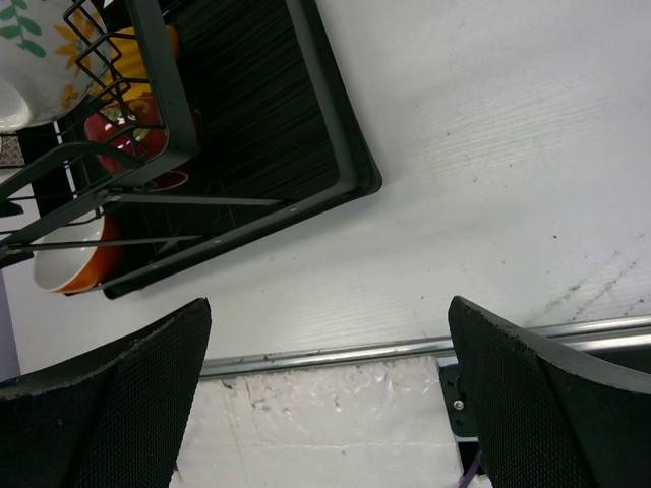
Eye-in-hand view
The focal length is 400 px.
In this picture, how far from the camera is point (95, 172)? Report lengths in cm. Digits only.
55.9
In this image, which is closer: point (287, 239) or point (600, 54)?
point (600, 54)
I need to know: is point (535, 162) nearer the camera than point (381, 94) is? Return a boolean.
true
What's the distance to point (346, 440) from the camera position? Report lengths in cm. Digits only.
44.8
